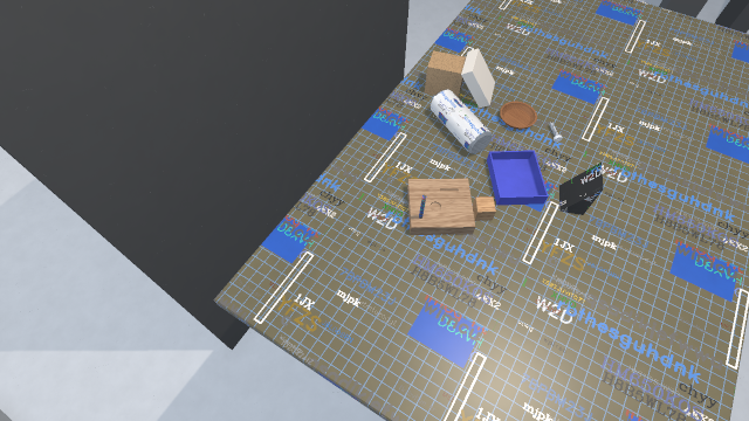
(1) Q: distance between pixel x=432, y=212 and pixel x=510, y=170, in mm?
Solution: 188
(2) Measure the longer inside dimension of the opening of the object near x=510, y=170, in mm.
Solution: 97
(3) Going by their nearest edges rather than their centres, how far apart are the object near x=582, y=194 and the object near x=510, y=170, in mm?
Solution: 27
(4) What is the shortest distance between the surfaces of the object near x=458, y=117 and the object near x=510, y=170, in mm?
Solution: 20
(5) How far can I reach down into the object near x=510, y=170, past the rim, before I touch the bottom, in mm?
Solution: 22
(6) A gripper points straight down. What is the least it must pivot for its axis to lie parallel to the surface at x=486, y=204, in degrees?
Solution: 90
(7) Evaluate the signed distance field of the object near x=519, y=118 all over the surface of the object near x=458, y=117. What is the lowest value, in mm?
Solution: 57
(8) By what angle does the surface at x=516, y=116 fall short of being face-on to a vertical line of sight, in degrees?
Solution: 1
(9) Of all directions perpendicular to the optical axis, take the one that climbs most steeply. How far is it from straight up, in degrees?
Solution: 58
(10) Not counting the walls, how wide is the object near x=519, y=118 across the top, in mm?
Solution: 65
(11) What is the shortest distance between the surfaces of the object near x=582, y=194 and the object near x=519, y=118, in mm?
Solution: 134
